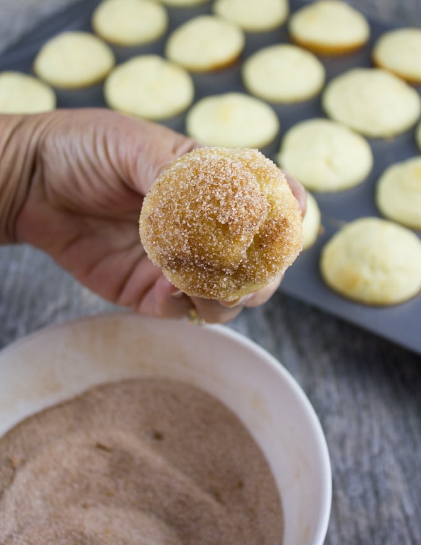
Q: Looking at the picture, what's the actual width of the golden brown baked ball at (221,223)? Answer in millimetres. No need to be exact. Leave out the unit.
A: 47
